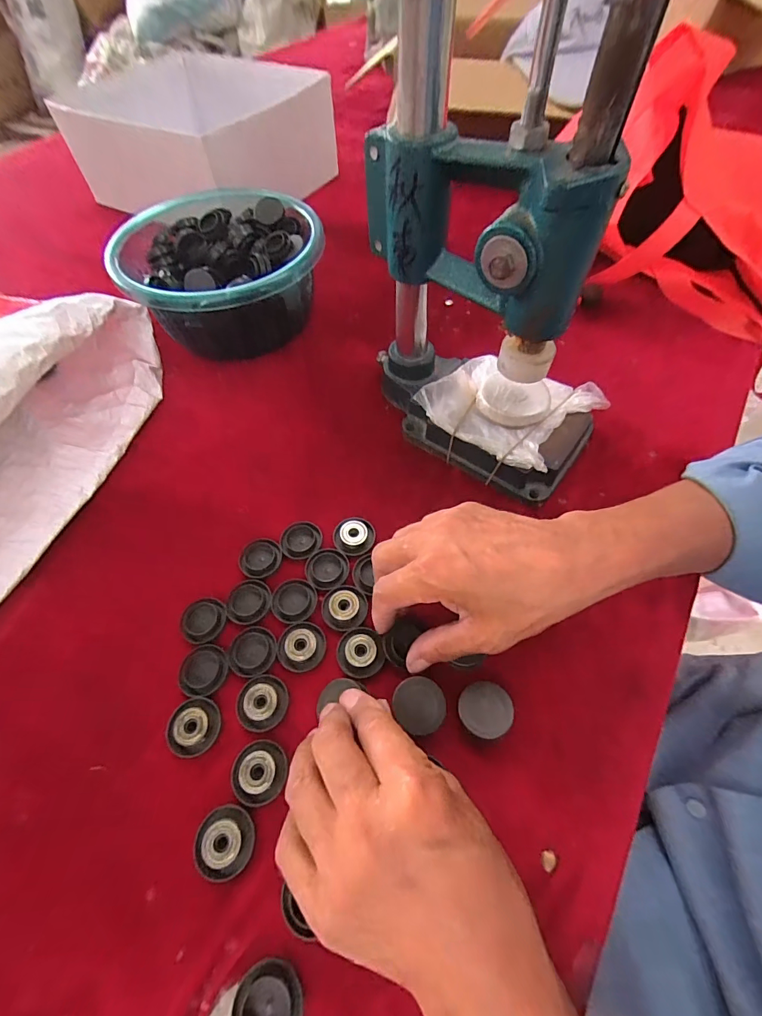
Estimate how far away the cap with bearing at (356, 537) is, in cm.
32.8
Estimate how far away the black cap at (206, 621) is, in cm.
29.8
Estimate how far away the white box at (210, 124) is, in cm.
63.3
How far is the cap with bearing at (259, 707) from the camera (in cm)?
26.7
